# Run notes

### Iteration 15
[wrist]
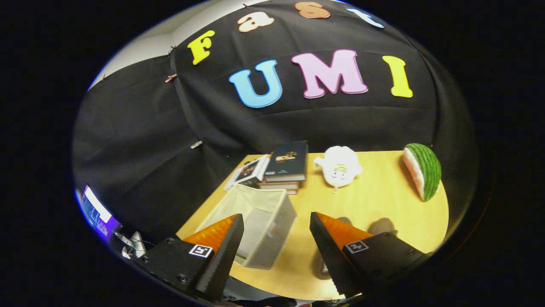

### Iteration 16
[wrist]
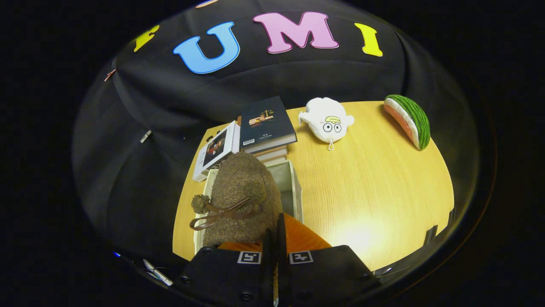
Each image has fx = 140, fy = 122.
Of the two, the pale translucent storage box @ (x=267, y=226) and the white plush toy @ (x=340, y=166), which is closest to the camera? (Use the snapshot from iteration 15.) the pale translucent storage box
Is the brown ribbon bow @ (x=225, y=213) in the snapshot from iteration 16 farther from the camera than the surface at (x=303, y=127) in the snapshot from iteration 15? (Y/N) N
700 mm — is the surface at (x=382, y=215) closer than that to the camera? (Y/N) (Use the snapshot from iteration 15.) Y
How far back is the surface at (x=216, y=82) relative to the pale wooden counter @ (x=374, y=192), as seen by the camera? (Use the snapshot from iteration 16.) 238 mm
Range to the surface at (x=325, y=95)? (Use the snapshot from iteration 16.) 656 mm
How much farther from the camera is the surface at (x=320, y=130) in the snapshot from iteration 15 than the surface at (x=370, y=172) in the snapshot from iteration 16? 412 mm
